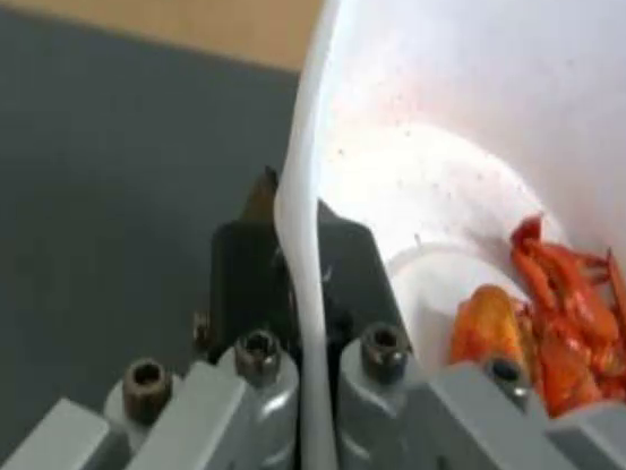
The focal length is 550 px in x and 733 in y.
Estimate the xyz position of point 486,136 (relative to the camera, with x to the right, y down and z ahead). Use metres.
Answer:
(0.073, -0.032, 0.248)

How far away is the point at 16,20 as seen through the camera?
0.377m

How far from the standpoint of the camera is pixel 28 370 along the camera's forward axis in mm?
302

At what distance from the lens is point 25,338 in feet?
1.007

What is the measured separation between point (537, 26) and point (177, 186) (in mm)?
252

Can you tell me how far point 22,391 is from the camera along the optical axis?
296 millimetres

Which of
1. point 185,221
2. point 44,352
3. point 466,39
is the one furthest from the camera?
point 185,221

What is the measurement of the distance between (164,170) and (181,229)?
0.122ft

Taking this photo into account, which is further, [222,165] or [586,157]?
[222,165]

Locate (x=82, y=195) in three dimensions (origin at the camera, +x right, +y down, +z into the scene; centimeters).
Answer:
(-15.7, -2.0, 35.5)

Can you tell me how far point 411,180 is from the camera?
233mm

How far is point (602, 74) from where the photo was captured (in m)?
0.231

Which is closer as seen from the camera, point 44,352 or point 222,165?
point 44,352

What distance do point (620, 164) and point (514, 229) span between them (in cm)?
4.5

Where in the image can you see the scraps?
(583, 335)

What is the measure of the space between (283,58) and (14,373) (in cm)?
30.0

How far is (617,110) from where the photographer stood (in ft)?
0.775

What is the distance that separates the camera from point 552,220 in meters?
0.259
